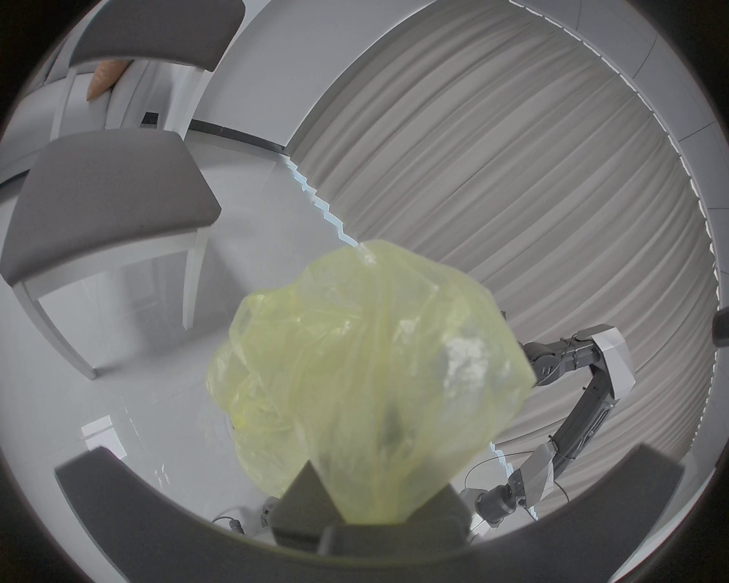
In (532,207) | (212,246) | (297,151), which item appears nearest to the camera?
(212,246)

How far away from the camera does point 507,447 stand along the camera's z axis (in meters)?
1.16

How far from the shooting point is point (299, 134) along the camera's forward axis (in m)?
1.57

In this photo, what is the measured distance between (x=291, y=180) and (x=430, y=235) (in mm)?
1275

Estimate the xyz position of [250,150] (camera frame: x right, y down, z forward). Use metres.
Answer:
(-1.011, -1.259, 1.336)

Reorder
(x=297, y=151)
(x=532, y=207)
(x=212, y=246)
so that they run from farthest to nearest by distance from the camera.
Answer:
(x=297, y=151) > (x=532, y=207) > (x=212, y=246)

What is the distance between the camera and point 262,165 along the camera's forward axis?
4.378 ft

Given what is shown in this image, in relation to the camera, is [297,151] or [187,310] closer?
[187,310]

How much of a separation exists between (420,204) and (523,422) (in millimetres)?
1842

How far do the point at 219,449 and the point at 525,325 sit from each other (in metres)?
1.60

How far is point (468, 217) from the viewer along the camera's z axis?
1146 millimetres

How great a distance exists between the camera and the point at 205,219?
0.799 ft

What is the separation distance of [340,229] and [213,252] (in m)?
1.07

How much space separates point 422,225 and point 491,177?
21.86 inches

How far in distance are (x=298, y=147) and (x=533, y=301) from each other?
7.725 feet

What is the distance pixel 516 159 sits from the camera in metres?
0.86

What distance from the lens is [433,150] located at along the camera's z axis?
1.10m

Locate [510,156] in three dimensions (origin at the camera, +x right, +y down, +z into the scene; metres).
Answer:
(0.900, -0.846, 0.885)

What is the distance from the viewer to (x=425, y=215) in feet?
4.21

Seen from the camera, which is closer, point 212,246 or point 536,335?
point 212,246

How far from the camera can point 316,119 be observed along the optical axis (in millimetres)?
1445

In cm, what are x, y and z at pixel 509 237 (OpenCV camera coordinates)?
(89.6, -34.6, 102.0)

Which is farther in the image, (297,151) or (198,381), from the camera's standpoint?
(297,151)
